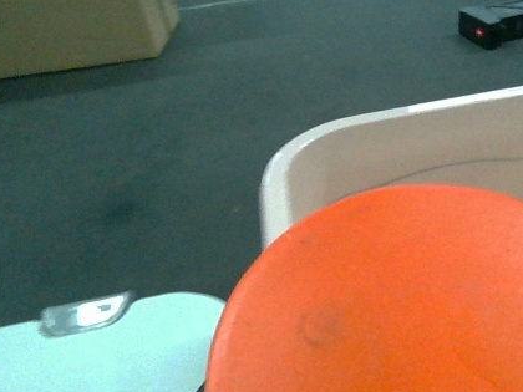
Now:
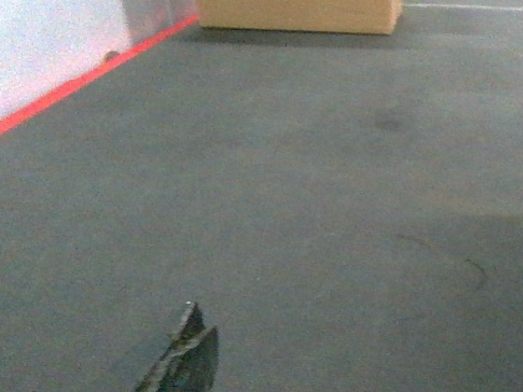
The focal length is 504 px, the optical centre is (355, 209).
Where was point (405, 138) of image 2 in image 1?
[136, 233]
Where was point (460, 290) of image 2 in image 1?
out of view
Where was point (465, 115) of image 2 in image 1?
[224, 170]
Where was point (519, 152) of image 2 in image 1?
hidden
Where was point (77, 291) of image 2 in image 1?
out of view
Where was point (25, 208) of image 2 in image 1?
out of view
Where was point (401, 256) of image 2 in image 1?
out of view
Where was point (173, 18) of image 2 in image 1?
out of view
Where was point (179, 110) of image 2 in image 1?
out of view
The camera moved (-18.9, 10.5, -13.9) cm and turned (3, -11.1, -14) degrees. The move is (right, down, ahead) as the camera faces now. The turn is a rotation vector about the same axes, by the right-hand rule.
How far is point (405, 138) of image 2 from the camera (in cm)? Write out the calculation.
Match in image 1: (136, 233)
Lens distortion: small
With the camera's turn undone = (136, 233) rotated by (-3, 11.1, 14) degrees = (241, 218)
Shift in x = 241 - 405 = -164 px
Pixels from centre = 241 - 355 = -114 px
Depth = (focal length * move right - pixels from centre * move ahead) / shift = (504 * (-18.9) - (-114) * (-13.9)) / (-164) = (-9525.6 - 1584.6) / (-164) = -11110.2 / (-164) = 67.7 cm
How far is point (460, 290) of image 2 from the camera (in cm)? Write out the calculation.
Match in image 1: out of view, so can't triangulate
Depth by eye ~ 41.6 cm
